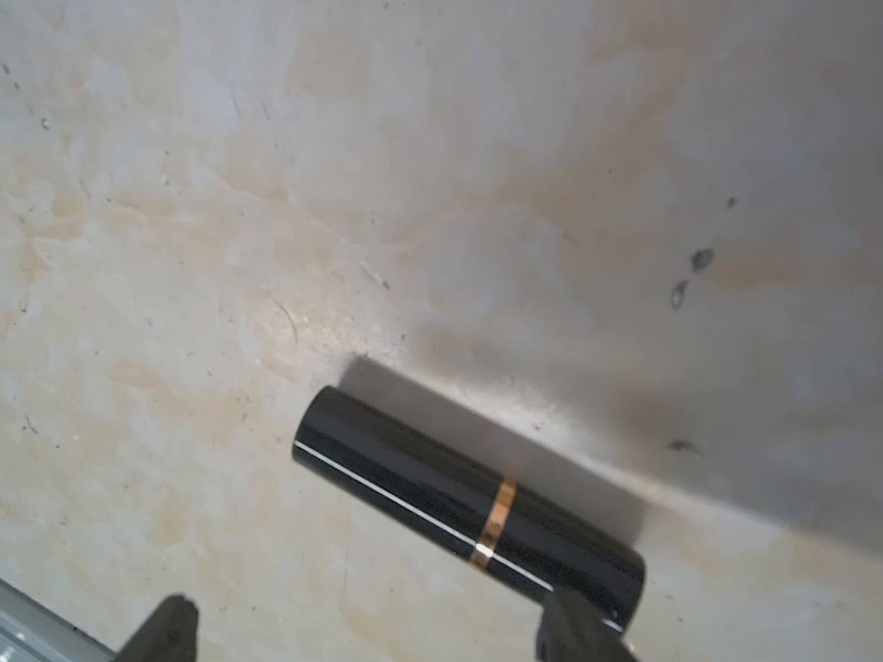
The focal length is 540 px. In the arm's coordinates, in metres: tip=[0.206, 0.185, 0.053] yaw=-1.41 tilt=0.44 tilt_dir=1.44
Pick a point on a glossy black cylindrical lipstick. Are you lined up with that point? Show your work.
Glossy black cylindrical lipstick: pixel (472, 507)
Where the gripper would land: (423, 502)
Error right in the picture ≈ 0.010 m
Error up in the picture ≈ 0.000 m
Picture right, in the arm's axes = (cos(yaw), sin(yaw)) = (cos(-1.41), sin(-1.41)) = (0.160, -0.987)
Picture up, in the arm's axes = (-sin(yaw), cos(yaw)) = (0.987, 0.160)
Move = error right × picture right + error up × picture up = 0.010 × (0.160, -0.987) + 0.000 × (0.987, 0.160) = (0.002, -0.010) m
Goal = tip + move = (0.206, 0.185) + (0.002, -0.010) = (0.208, 0.175) m
Distance to move = √(0.002² + (-0.010)²) = 0.010 m
Lined up (within 0.02 m)? 0.010 < 0.02, so yes
